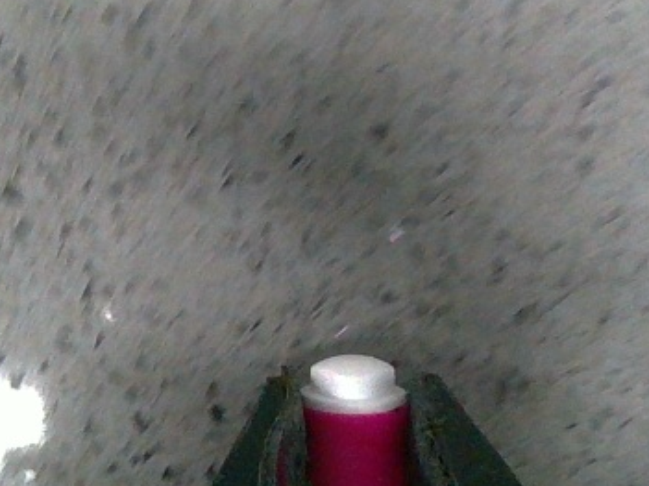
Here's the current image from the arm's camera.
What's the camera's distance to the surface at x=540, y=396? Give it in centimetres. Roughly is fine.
approx. 12 centimetres
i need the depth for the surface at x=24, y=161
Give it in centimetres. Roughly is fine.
approx. 10 centimetres
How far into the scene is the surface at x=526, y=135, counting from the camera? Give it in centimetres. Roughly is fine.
approx. 12 centimetres
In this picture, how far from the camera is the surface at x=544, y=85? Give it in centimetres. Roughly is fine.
approx. 12 centimetres
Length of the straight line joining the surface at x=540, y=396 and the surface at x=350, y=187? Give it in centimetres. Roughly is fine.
approx. 5 centimetres
